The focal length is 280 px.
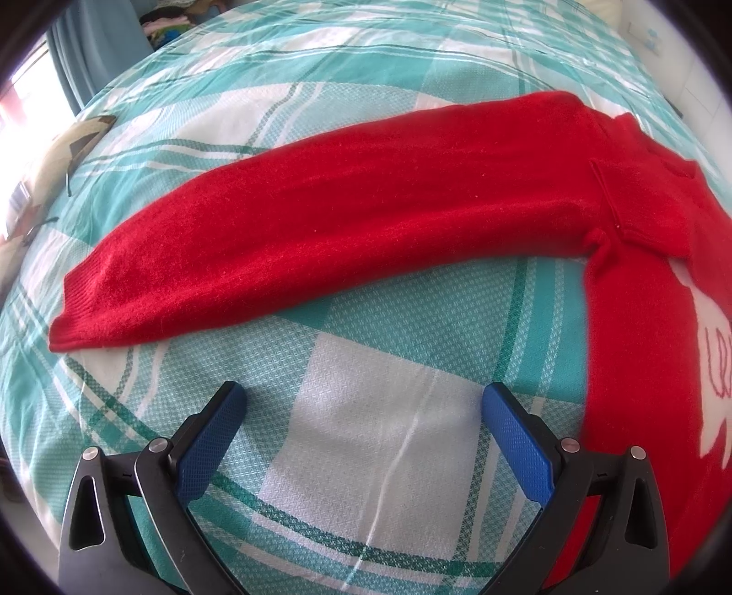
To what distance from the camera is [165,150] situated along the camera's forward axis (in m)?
0.153

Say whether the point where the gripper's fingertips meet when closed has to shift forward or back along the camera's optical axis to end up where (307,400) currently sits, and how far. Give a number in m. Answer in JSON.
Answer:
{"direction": "back", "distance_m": 0.040}

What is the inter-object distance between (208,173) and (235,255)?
0.065m

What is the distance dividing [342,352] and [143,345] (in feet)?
0.321

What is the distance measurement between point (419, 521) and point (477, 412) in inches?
1.71

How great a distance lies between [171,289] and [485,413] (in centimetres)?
14.0

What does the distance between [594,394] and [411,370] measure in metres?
0.082

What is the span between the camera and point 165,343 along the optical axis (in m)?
0.103

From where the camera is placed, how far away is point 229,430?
0.081 m

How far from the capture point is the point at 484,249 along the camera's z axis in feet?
0.356

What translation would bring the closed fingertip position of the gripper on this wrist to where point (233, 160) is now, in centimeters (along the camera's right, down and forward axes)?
(-7.9, -12.3, 1.3)

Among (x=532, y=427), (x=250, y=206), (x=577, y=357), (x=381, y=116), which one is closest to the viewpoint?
(x=532, y=427)

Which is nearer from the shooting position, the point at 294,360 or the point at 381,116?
the point at 294,360

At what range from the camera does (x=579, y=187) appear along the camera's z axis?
0.378 ft

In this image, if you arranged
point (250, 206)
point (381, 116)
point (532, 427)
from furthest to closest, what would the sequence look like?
point (381, 116), point (250, 206), point (532, 427)

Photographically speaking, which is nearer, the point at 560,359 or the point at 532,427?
the point at 532,427

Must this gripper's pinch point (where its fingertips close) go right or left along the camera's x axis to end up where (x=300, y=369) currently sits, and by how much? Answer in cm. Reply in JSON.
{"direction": "left", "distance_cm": 2.1}

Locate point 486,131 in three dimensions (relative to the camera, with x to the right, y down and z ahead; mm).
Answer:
(73, -103, 133)

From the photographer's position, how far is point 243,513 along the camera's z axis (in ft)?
0.251

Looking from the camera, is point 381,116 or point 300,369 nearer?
point 300,369

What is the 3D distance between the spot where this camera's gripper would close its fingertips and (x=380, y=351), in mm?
40

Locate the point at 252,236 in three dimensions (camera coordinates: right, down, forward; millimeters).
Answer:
(-48, -30, 115)

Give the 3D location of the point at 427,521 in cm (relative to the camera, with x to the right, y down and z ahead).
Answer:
(2.1, 7.2, 7.1)

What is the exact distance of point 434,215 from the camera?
113 mm

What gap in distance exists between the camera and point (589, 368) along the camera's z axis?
0.090 m

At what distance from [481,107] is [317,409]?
0.197m

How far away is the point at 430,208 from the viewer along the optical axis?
0.116 m
